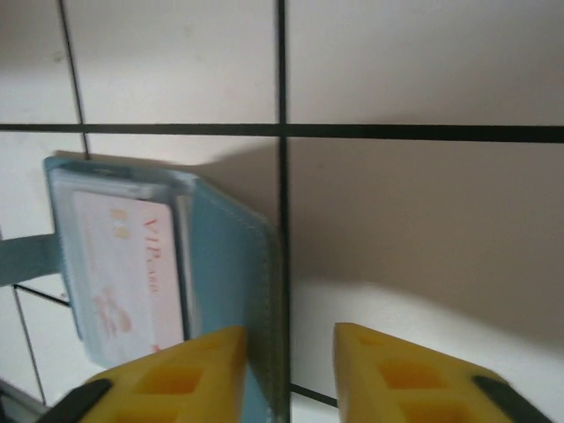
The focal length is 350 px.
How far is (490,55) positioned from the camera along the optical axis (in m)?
0.081

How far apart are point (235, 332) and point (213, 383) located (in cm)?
2.2

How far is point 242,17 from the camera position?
0.349ft

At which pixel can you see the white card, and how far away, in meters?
[123, 264], 0.147 meters

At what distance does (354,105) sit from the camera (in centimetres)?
9.9

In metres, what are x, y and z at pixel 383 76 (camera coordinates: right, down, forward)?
(0.027, -0.037, 0.093)

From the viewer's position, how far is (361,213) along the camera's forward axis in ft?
0.348

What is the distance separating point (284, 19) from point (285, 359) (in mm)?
118

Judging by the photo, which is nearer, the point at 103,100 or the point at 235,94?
the point at 235,94

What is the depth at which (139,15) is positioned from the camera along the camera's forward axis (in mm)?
124

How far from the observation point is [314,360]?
130 mm

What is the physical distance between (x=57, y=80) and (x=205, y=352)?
145mm

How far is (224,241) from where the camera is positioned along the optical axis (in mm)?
101

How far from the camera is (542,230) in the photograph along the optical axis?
0.283ft

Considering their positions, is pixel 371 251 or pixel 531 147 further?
pixel 371 251

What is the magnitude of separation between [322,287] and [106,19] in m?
0.128

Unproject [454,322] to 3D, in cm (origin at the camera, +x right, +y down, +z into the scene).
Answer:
(5.1, 3.2, 10.2)

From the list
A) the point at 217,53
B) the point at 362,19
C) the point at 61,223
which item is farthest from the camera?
the point at 61,223
